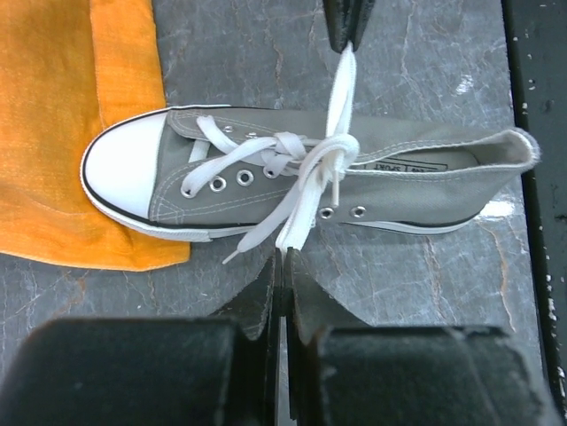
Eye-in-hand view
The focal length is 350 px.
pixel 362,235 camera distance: 9.0 in.
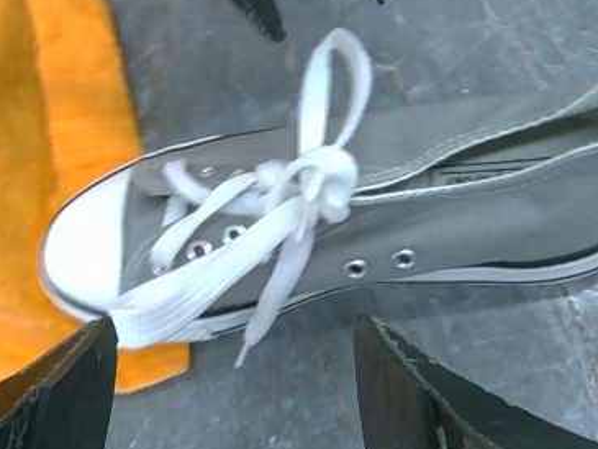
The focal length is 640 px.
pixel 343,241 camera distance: 8.9 in.
